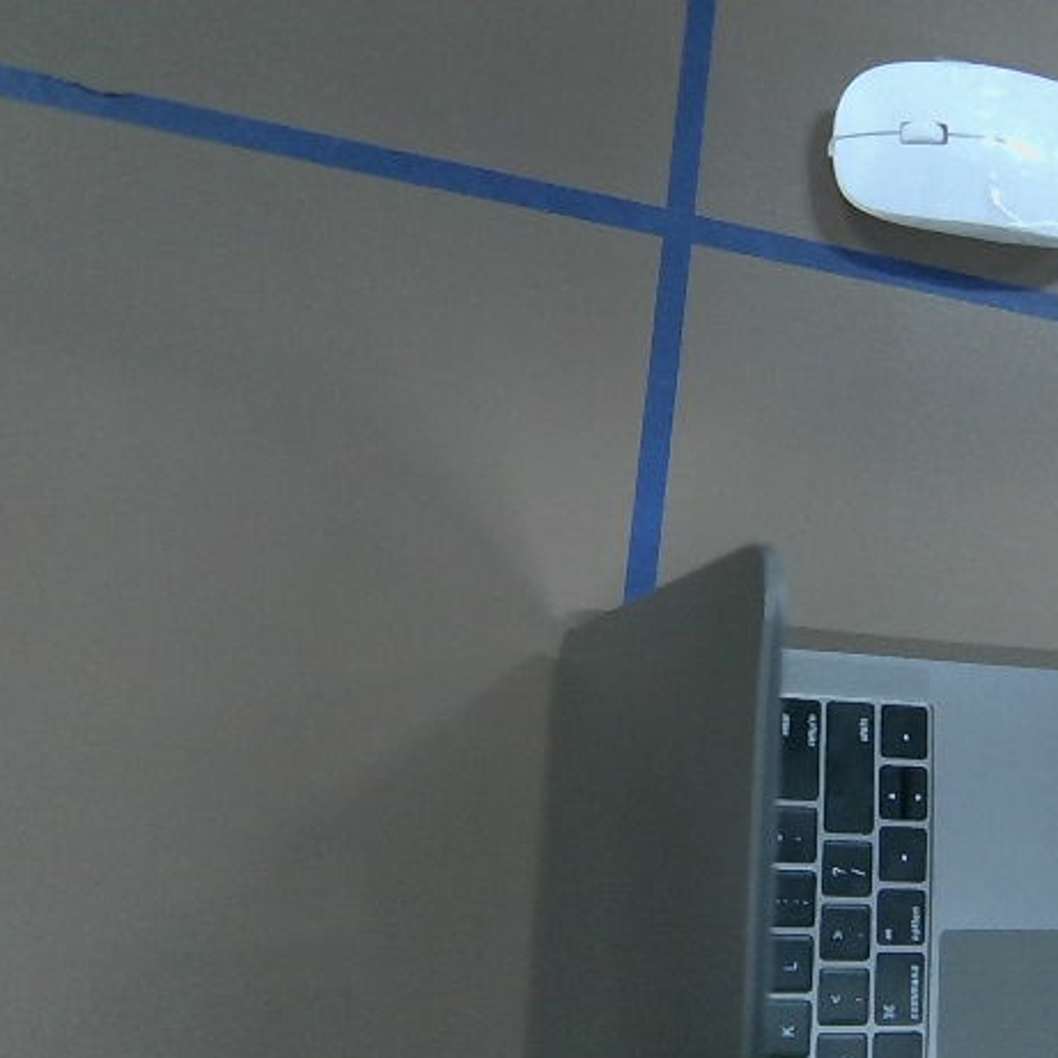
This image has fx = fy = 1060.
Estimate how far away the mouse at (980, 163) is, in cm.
37.4
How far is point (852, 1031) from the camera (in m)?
0.321
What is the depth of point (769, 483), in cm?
34.9
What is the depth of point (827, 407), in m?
0.357
